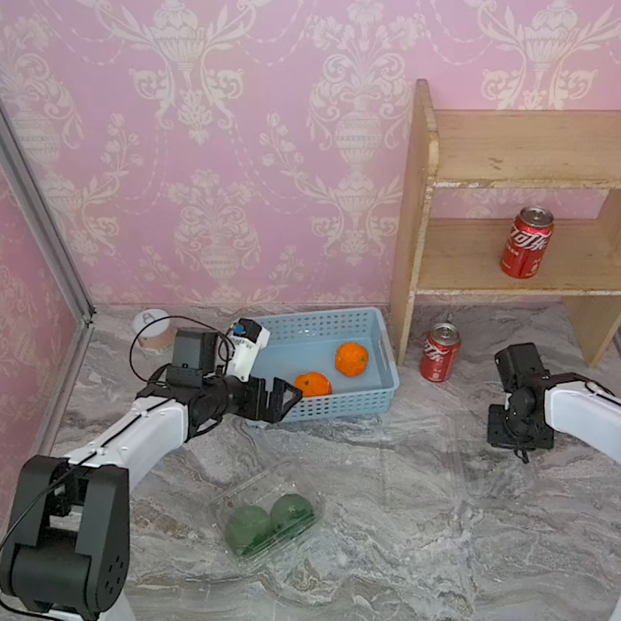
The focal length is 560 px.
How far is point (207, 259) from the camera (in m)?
1.166
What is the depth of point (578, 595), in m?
0.848
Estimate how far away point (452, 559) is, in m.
0.883
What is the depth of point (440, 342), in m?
1.026
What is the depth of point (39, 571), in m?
0.480
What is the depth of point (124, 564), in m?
0.520
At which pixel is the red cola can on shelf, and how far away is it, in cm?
(522, 258), 95.0 cm
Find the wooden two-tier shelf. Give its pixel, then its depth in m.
(601, 266), 0.998 m
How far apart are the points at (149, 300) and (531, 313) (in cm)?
84.9
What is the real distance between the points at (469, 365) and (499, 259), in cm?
23.4
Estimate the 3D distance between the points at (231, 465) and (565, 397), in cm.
56.7
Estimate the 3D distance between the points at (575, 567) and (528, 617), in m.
0.117
